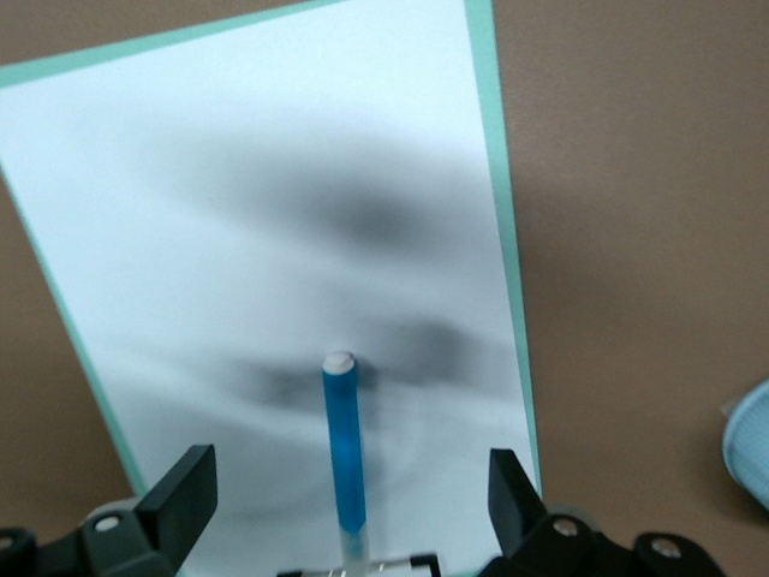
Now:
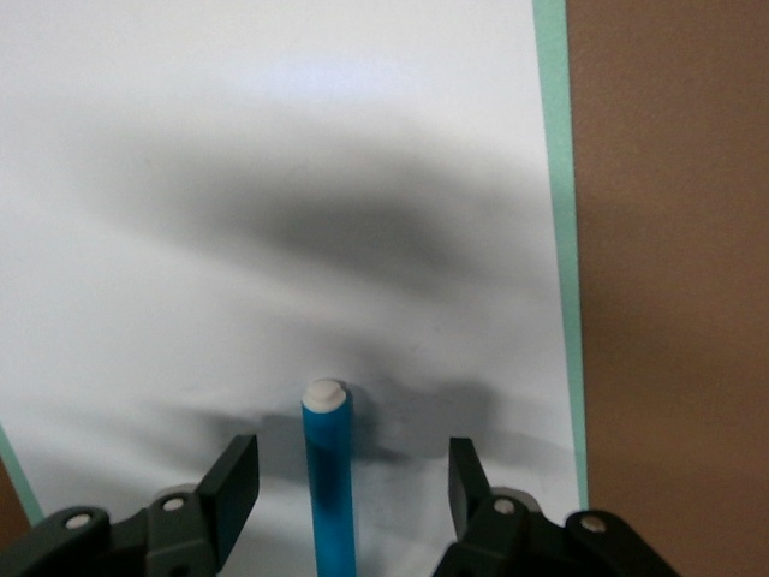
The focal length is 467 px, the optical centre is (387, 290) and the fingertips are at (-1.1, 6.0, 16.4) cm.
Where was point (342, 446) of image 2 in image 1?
[351, 390]
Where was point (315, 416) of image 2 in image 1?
[331, 377]
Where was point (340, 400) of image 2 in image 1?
[350, 366]
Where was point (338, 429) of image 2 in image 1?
[348, 384]
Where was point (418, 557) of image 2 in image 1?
[409, 462]
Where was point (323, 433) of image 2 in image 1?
[337, 387]
